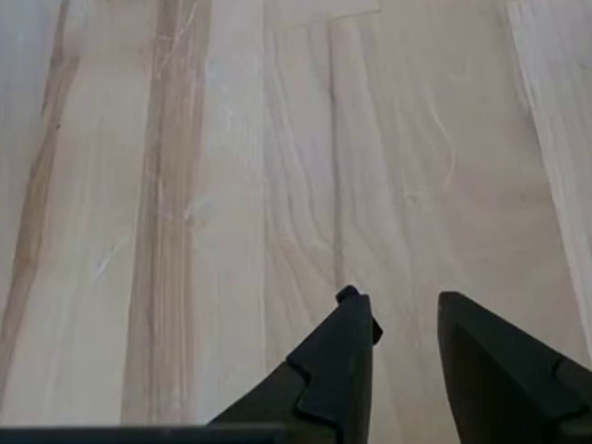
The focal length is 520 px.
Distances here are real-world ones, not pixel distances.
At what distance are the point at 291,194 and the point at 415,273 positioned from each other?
0.05m

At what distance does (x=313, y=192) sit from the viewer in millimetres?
173

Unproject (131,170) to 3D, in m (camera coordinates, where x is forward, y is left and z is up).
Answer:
(0.196, 0.059, 0.019)

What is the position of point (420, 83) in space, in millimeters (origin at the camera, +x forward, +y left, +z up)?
(179, -44, 49)

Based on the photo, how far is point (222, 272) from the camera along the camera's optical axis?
0.17 metres

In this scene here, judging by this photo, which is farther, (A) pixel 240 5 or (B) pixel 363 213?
(A) pixel 240 5

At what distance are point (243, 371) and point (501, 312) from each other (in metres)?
0.08

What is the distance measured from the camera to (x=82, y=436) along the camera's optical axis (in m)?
0.04

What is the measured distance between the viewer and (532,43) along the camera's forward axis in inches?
6.81

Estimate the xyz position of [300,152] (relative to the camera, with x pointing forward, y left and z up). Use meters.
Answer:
(0.181, -0.002, 0.024)

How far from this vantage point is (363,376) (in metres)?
0.08

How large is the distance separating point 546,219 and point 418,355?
0.06 m

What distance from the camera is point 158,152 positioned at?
0.644 ft

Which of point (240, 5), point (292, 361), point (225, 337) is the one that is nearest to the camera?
point (292, 361)

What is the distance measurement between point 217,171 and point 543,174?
0.358 feet

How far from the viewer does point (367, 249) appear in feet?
0.53

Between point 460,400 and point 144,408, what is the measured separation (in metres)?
0.11

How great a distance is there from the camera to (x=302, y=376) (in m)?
0.07

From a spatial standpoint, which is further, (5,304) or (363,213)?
(5,304)

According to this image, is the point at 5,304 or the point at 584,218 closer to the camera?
the point at 584,218

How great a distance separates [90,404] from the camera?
0.17 meters

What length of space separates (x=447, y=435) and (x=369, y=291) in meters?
0.04

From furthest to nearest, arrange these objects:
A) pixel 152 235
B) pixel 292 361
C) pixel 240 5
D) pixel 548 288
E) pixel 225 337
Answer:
pixel 240 5, pixel 152 235, pixel 225 337, pixel 548 288, pixel 292 361
